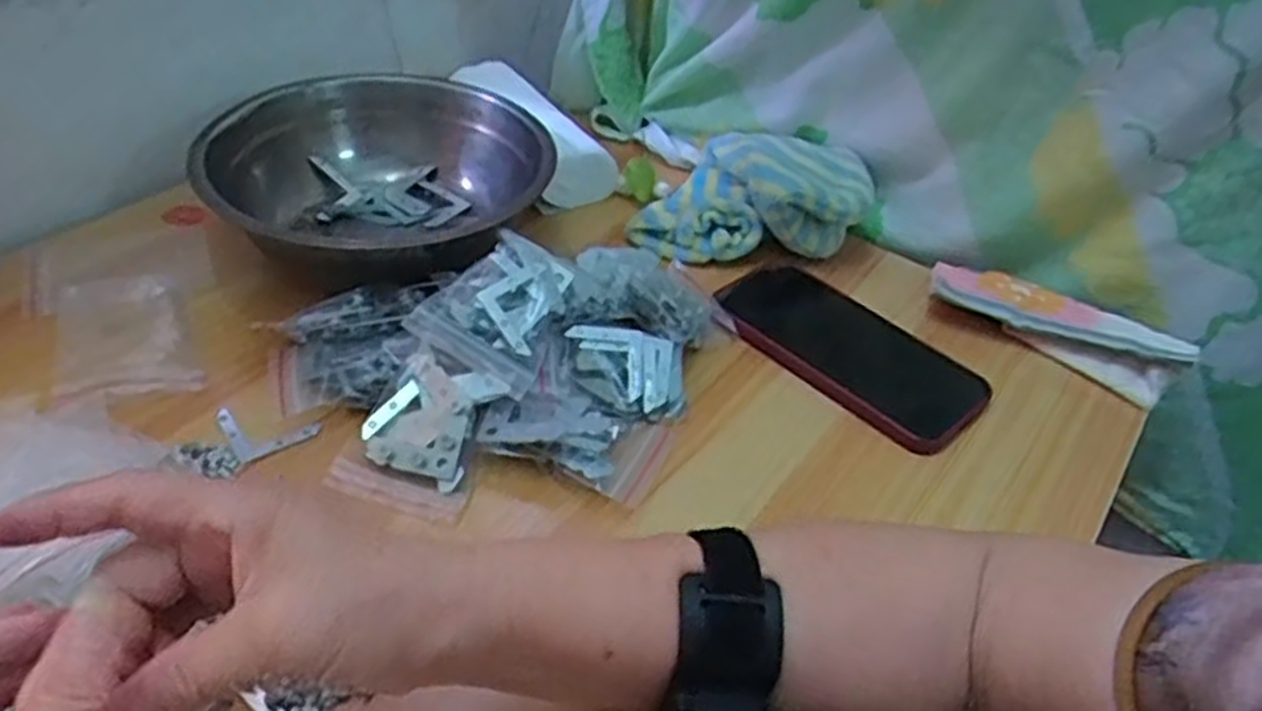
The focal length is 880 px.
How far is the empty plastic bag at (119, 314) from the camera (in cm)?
50.3
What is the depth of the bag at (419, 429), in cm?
43.9
